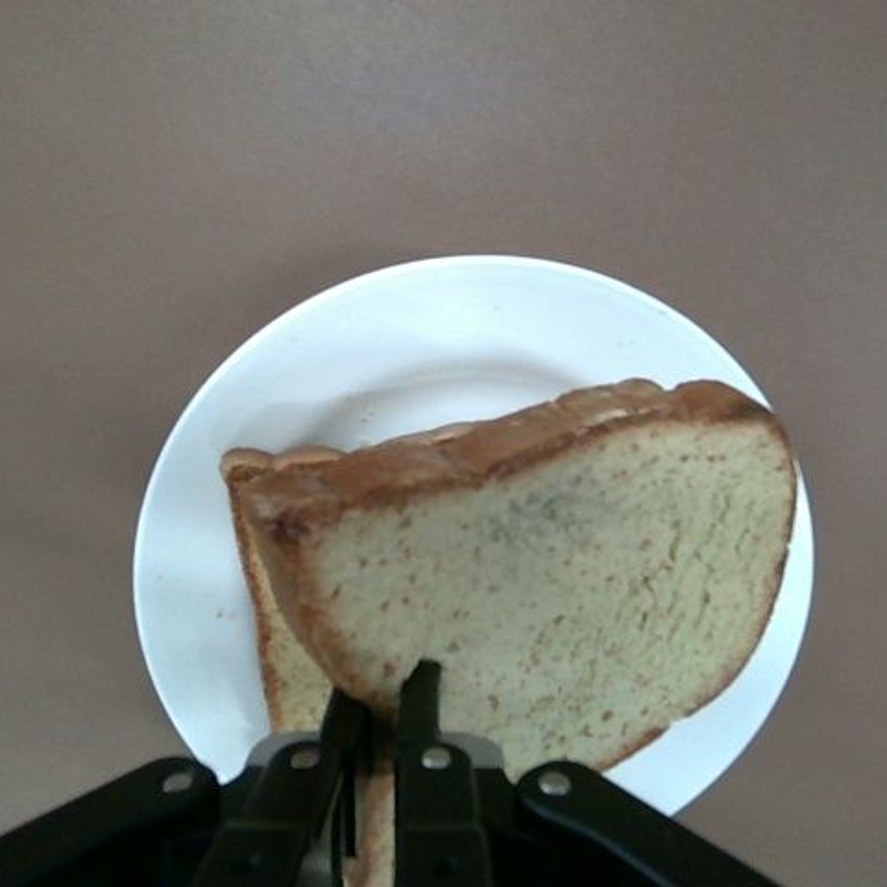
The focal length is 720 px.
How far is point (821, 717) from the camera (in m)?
0.292
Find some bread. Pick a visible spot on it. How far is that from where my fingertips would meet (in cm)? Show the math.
Where the fingertips would meet: pixel (391, 706), depth ≈ 16.4 cm
Bread: pixel (579, 549), depth ≈ 15.3 cm
Ahead = object depth - fingertip depth = 15.3 - 16.4 = -1.1 cm
Right of the fingertips ≈ 4.1 cm
Down from the fingertips ≈ -3.8 cm
Total distance = sqrt(ahead^2 + right^2 + down^2) = sqrt((-1.1)^2 + 4.1^2 + (-3.8)^2) = 5.7 cm
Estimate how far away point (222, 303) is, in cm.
24.1
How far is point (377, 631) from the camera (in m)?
0.137
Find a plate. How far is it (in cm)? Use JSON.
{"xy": [416, 346], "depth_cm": 22.4}
